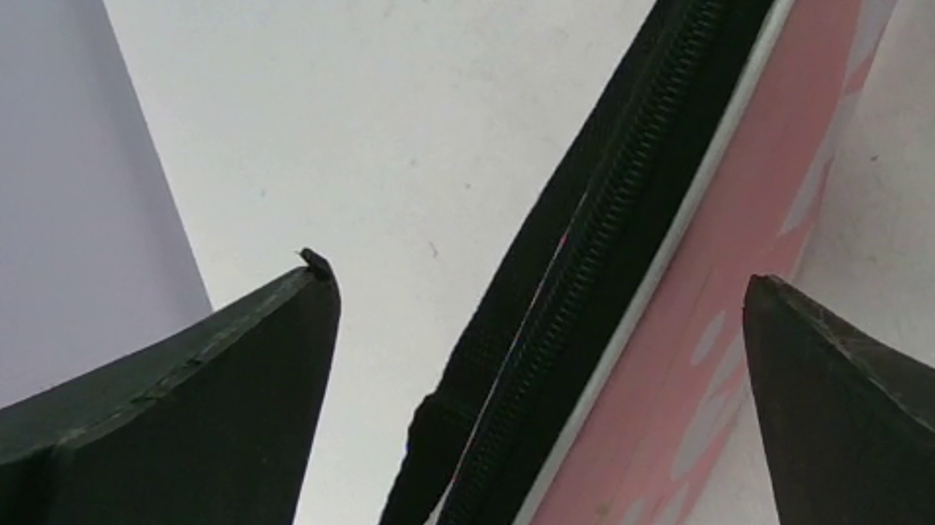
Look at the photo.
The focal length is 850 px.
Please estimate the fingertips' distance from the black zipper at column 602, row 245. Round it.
approx. 2 cm
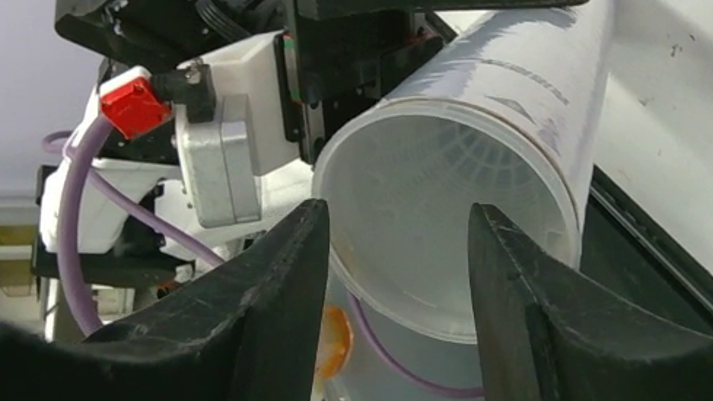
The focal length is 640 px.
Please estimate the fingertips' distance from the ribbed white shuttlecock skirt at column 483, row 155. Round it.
approx. 7 cm
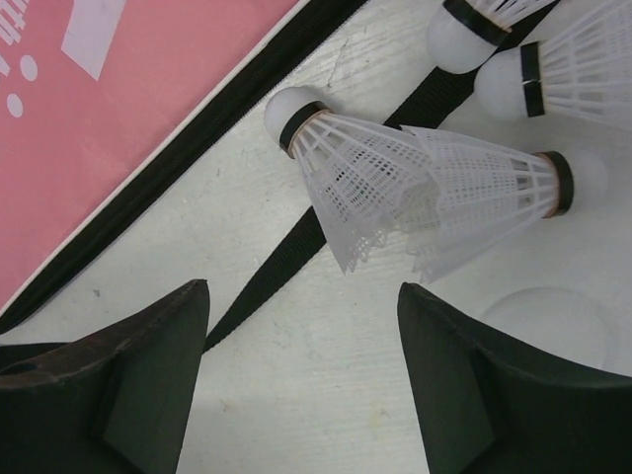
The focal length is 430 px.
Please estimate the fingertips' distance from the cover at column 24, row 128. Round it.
approx. 18 cm
